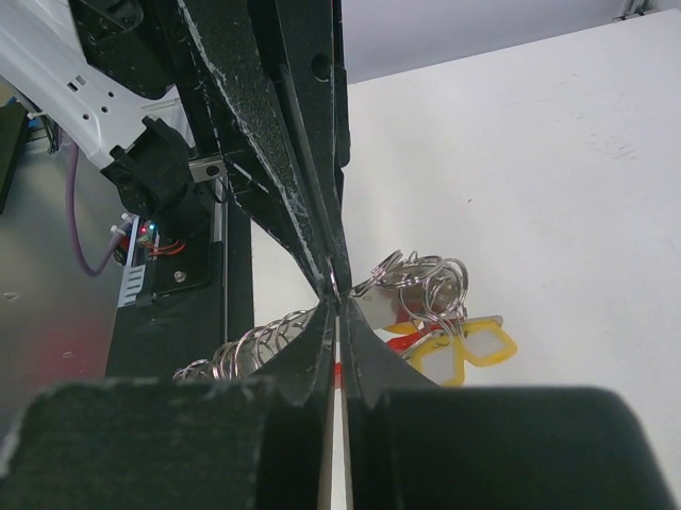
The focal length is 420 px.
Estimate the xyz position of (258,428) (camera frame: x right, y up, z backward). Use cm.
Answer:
(-0.7, -1.3, -3.3)

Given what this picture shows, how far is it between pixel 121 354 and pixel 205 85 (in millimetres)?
375

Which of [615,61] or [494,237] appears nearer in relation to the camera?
[494,237]

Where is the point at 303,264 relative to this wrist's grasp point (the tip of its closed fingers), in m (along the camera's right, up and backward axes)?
(-0.013, 0.016, -0.008)

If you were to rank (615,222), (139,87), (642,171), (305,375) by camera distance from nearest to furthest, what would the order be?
(305,375), (139,87), (615,222), (642,171)

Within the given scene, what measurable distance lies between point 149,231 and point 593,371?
1.747 ft

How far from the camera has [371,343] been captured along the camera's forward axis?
0.101 m

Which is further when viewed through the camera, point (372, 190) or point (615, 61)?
point (615, 61)

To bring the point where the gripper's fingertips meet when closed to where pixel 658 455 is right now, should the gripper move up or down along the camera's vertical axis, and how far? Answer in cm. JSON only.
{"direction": "down", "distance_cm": 13.8}

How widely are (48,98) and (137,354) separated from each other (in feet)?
0.852

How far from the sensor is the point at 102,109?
38.8 centimetres

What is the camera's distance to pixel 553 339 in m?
0.390

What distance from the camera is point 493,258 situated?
1.472 ft

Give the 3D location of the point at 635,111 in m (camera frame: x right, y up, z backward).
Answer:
(0.385, 0.196, -0.538)

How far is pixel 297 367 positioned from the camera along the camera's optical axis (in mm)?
86

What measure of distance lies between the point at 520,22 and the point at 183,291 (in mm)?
693

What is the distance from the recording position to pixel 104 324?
1.557 ft

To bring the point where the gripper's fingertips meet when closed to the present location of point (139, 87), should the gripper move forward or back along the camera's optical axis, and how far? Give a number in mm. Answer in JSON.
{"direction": "forward", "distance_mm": 121}

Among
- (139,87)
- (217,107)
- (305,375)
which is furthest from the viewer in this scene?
(139,87)

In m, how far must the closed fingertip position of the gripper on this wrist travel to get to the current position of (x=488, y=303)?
0.312

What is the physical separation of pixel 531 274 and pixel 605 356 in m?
0.102

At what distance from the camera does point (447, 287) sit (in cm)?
16.0

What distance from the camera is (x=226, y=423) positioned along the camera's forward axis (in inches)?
1.26

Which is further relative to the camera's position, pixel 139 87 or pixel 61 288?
pixel 61 288

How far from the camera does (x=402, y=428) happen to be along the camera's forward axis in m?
0.032

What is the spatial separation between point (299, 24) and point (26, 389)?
49.8 cm

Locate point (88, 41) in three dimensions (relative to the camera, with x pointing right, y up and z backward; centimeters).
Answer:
(-15.5, 13.4, -25.2)
